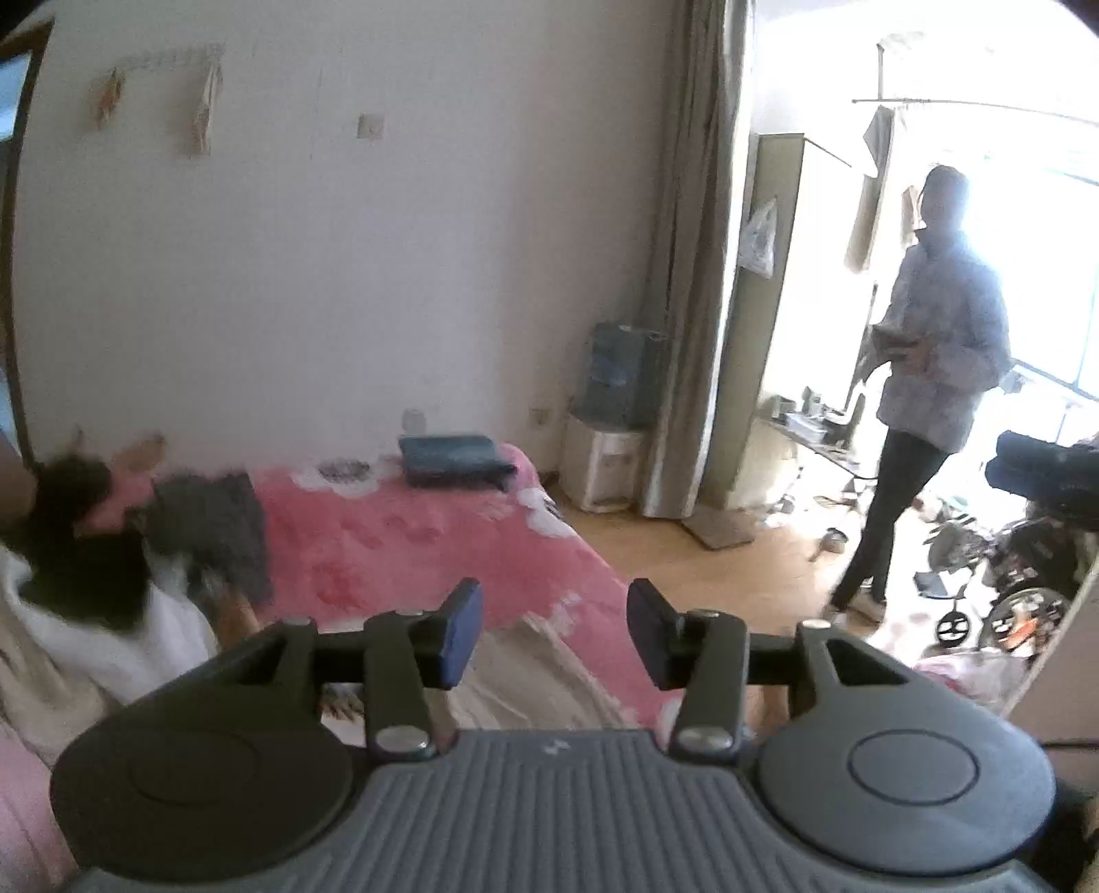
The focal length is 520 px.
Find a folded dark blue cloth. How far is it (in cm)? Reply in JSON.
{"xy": [450, 462], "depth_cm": 119.3}
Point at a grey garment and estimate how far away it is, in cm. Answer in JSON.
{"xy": [212, 529], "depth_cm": 63.6}
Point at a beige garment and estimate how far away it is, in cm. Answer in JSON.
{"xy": [529, 679], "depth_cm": 65.9}
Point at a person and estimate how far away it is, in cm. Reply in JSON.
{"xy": [926, 384], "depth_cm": 126.6}
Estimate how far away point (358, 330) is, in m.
1.765
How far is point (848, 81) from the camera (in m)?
1.802
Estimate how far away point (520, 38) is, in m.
1.475
